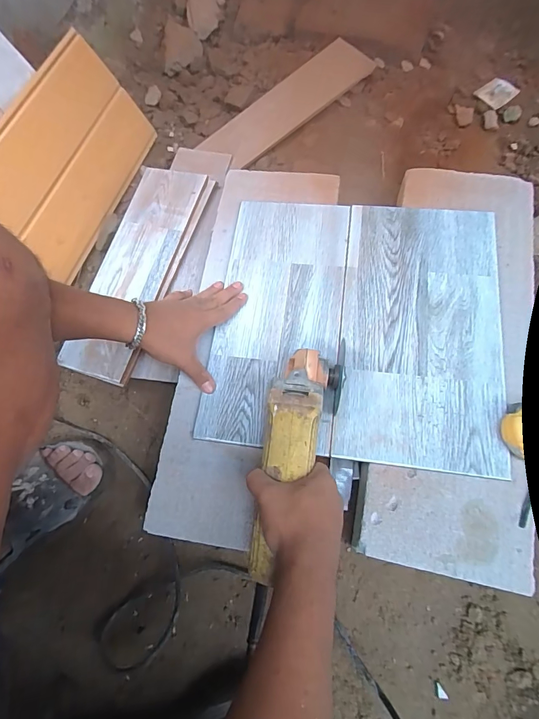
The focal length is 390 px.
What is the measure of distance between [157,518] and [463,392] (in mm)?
425

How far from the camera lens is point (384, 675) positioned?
1.569 feet

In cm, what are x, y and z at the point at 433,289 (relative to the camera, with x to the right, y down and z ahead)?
(23.9, -10.1, 56.7)

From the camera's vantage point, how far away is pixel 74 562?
535 mm

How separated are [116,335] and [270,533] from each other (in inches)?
11.15

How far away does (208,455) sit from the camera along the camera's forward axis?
1.696 feet

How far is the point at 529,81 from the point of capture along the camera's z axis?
819 millimetres

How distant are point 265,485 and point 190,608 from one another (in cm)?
25.8

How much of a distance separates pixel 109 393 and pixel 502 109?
0.936 metres

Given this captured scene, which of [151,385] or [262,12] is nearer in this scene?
[151,385]

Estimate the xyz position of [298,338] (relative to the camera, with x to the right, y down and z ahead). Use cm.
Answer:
(4.1, -3.0, 55.6)

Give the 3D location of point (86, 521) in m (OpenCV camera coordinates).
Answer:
(-0.261, 0.231, 0.556)

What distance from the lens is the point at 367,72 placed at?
78.8 cm

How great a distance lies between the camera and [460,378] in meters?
0.515

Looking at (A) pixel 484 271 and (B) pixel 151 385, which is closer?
(A) pixel 484 271

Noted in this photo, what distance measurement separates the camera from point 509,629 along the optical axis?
1.610ft

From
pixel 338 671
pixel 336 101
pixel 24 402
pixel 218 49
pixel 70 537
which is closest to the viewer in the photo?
pixel 24 402

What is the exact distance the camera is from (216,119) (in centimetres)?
83.4

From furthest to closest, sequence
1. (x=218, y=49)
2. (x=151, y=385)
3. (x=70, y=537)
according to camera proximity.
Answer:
(x=218, y=49)
(x=151, y=385)
(x=70, y=537)

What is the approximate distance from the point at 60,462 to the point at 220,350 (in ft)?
0.936

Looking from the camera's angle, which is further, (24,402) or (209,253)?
(209,253)

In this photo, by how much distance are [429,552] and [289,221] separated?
0.510m

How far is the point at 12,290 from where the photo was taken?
26.3cm
